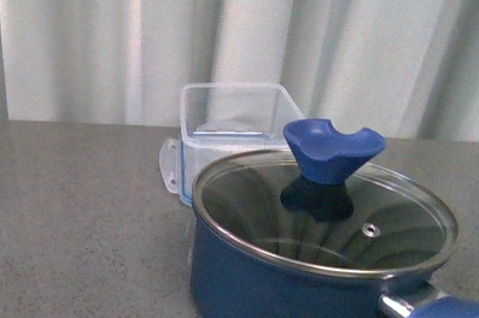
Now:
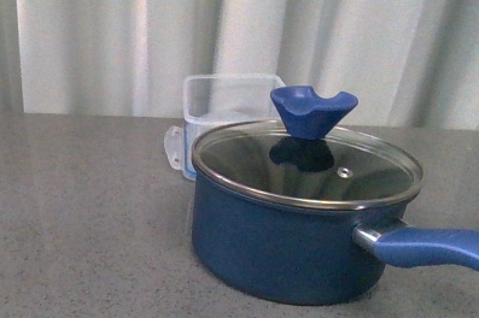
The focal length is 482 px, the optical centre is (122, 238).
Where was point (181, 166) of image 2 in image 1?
[178, 190]
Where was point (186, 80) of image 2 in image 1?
[183, 88]
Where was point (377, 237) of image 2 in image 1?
[407, 311]
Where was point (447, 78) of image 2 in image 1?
[461, 86]
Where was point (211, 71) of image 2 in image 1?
[210, 77]
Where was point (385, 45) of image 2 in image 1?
[398, 51]
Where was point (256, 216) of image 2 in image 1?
[267, 278]
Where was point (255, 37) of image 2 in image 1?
[257, 42]
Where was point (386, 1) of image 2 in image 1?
[401, 5]
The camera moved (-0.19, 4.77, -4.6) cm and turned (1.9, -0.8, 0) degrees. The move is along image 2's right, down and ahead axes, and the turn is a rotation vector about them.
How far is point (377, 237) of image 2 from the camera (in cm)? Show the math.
Match in image 1: (407, 311)
Lens distortion: small
With the camera's turn undone = (407, 311) rotated by (-1.9, 0.8, 0) degrees = (418, 328)
Disparity in y = 328 - 237 = 91 px
Pixels from centre = 328 - 238 = 90 px
Depth = (focal length * move down - pixels from centre * move ahead) / disparity = (482 * 4.77 - 90 * (-4.6)) / 91 = (2299.14 - (-414)) / 91 = 2713.14 / 91 = 29.8 cm
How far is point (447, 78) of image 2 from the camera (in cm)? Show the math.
Match in image 1: (461, 86)
Lens distortion: too large to triangulate
Depth by eye: about 69.9 cm
